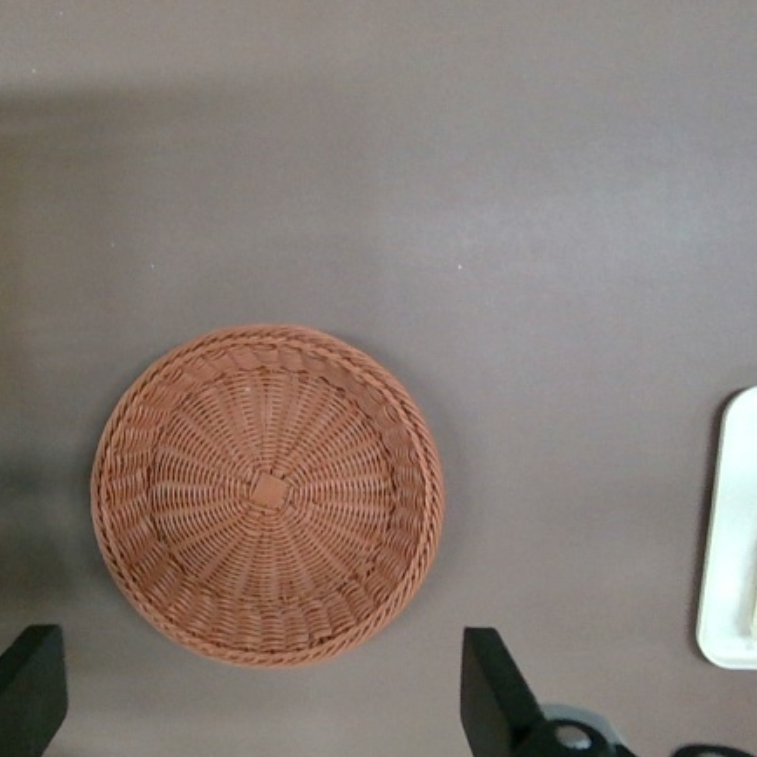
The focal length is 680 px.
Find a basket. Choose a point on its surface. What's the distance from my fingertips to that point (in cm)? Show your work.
Where the fingertips would meet: pixel (268, 637), depth ≈ 16.3 cm
Basket: pixel (269, 499), depth ≈ 60.0 cm
Ahead = object depth − fingertip depth = 60.0 − 16.3 = 43.7 cm
Right of the fingertips ≈ -3.1 cm
Down from the fingertips ≈ 1.7 cm
Total distance = √(ahead² + right² + down²) = √(43.7² + (-3.1)² + 1.7²) = 43.8 cm
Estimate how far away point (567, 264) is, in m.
0.585
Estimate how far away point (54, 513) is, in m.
0.621
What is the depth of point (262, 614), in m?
0.609
